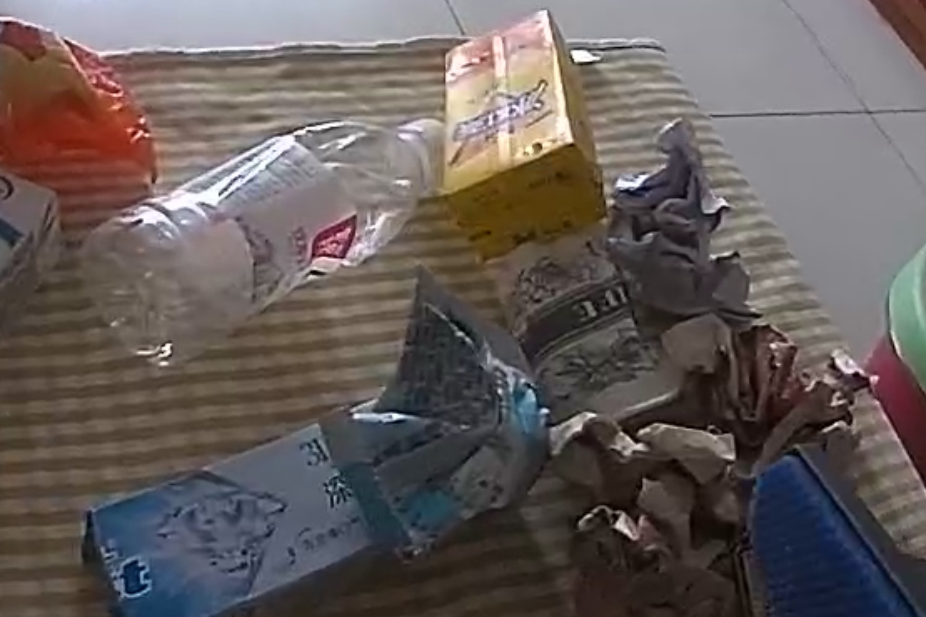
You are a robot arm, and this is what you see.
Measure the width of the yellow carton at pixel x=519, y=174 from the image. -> 5.9 cm.
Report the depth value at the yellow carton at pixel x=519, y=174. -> 38.7 cm.
